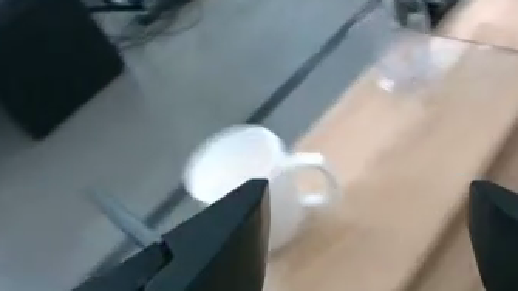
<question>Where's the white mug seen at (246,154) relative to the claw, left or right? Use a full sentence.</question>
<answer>Relative to the end effector, the white mug seen at (246,154) falls on the left.</answer>
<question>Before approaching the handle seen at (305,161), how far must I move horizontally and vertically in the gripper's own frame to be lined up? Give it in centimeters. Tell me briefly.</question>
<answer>The gripper should go 2.7 centimeters left and 12.8 centimeters down.</answer>
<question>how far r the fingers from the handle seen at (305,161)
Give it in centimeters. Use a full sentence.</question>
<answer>From the fingertips, the distance to the handle seen at (305,161) comes to 31.7 centimeters.</answer>
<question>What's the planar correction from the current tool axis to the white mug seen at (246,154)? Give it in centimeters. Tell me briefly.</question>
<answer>Move 8.0 centimeters left and 13.0 centimeters down.</answer>
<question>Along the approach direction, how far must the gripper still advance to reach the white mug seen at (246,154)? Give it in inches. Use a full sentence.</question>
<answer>Moving straight along its axis, the tool tip reaches the level of the white mug seen at (246,154) after 12.1 inches.</answer>
